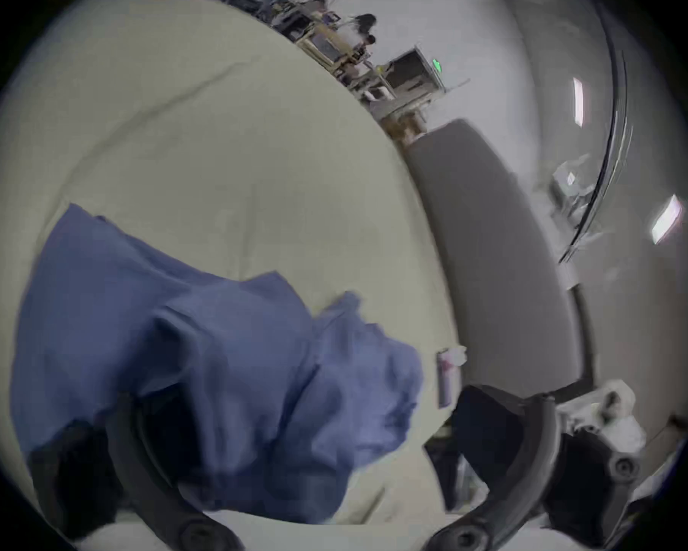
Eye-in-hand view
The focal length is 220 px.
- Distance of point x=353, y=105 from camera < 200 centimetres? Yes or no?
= Yes
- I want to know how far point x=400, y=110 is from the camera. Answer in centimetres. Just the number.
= 483.4
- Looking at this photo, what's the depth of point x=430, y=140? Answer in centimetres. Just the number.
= 110.0
